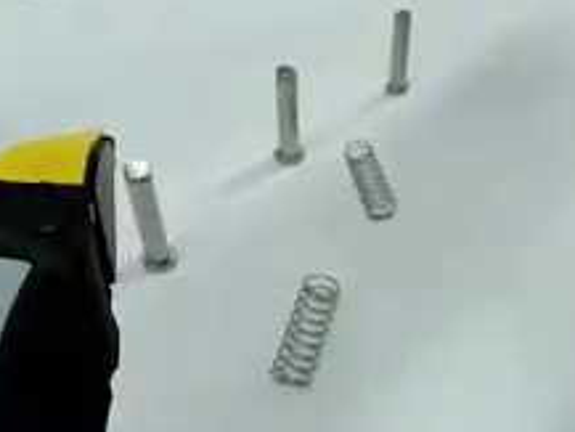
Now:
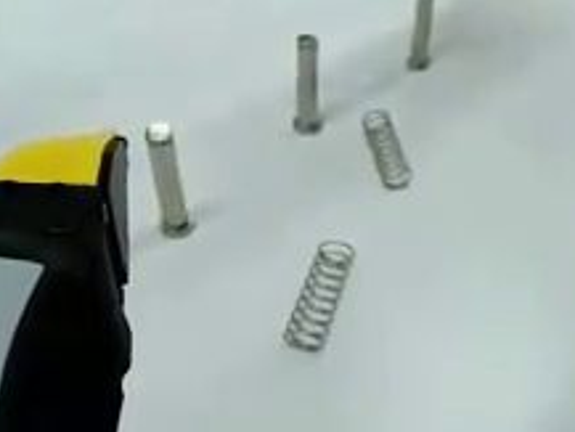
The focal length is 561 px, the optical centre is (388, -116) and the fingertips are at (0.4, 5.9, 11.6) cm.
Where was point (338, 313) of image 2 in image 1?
[325, 347]
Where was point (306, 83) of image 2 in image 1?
[286, 114]
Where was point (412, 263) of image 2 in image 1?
[400, 296]
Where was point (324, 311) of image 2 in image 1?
[311, 346]
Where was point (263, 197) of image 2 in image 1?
[246, 231]
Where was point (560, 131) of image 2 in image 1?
[550, 153]
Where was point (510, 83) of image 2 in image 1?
[496, 106]
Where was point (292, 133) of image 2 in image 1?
[274, 165]
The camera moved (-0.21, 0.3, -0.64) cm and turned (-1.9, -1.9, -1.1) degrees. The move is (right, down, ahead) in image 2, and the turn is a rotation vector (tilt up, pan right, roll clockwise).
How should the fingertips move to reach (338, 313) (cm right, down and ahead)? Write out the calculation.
Match in image 1: (325, 347)
Lens distortion: too large to triangulate
Depth ≈ 17.3 cm
Right of the camera ≈ -2.0 cm
Down from the camera ≈ 16.9 cm
Offset = (right, down, depth) − fingertips = (-2.0, 16.9, 17.3) − (0.4, 5.9, 11.6) = (-2.4, 11.0, 5.7) cm
If I closed now, would that point be between the fingertips? no
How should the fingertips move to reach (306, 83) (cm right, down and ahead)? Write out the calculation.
Match in image 1: (286, 114)
Lens distortion: too large to triangulate
Depth ≈ 28.5 cm
Right of the camera ≈ -4.4 cm
Down from the camera ≈ 10.7 cm
Offset = (right, down, depth) − fingertips = (-4.4, 10.7, 28.5) − (0.4, 5.9, 11.6) = (-4.8, 4.8, 16.9) cm
If I closed now, would that point be between the fingertips? no
